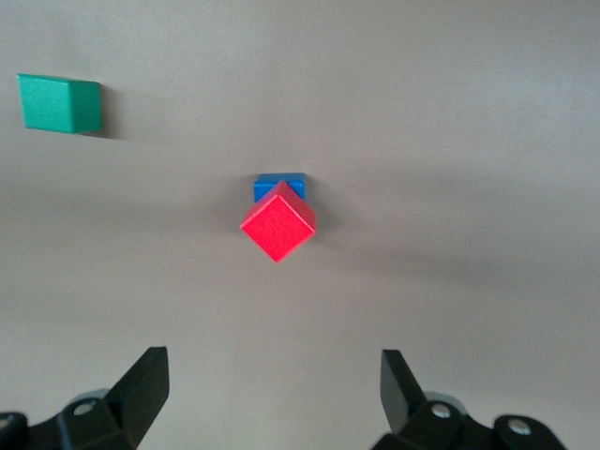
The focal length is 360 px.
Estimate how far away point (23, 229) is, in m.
0.436
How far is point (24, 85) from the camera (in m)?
0.334
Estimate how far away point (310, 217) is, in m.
0.353
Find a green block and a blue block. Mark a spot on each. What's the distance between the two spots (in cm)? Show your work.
Green block: at (63, 105), depth ≈ 33.9 cm
Blue block: at (265, 182), depth ≈ 36.9 cm
Difference across the image ≈ 20.1 cm
Depth difference = 36.9 - 33.9 = 3.0 cm
Distance = √(difference across the image² + depth difference²) = √(20.1² + 3.0²) = 20.3 cm
